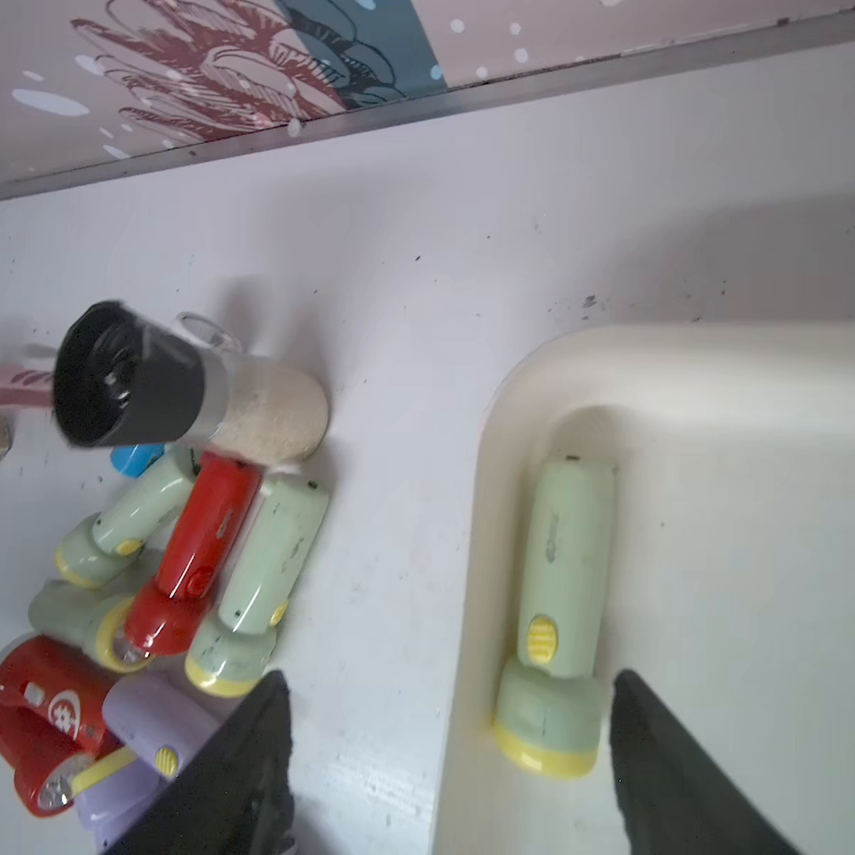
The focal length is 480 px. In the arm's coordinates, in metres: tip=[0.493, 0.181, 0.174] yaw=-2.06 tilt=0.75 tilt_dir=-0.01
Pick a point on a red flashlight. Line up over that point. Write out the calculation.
Red flashlight: pixel (172, 603)
Where the gripper would land: (565, 604)
Gap right in the picture ≈ -0.250 m
Gap up in the picture ≈ -0.018 m
Picture right, in the arm's axes = (cos(yaw), sin(yaw)) = (cos(-2.06), sin(-2.06)) = (-0.470, -0.883)
Picture up, in the arm's axes = (-sin(yaw), cos(yaw)) = (0.883, -0.470)
Move = gap right · picture right + gap up · picture up = -0.250 · (-0.470, -0.883) + (-0.018) · (0.883, -0.470) = (0.102, 0.229) m
Goal = tip + move = (0.493, 0.181) + (0.102, 0.229) = (0.595, 0.410) m
Length of the move = √(0.102² + 0.229²) = 0.251 m
Lined up to begin with (within 0.02 m)? 0.251 ≥ 0.02, so no
